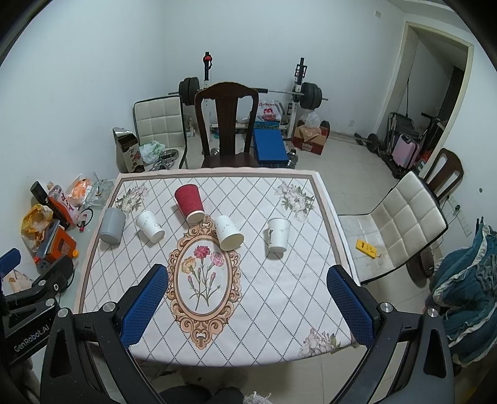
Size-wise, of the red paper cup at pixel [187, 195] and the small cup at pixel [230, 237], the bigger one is the red paper cup.
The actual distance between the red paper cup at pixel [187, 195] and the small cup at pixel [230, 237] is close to 8 inches.
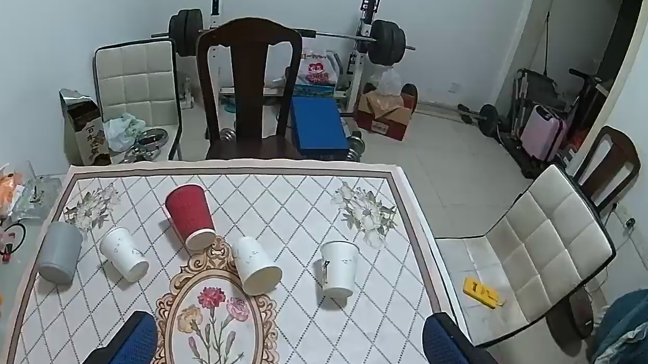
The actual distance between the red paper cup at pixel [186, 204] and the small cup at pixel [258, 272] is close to 8 inches.
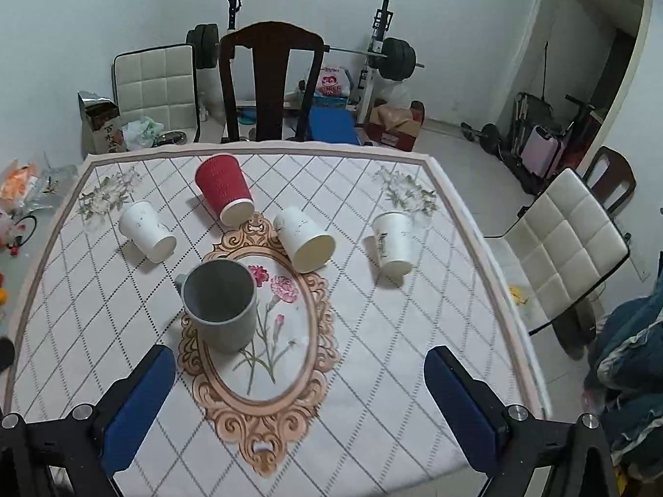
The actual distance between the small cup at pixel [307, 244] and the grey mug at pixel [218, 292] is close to 6 inches.
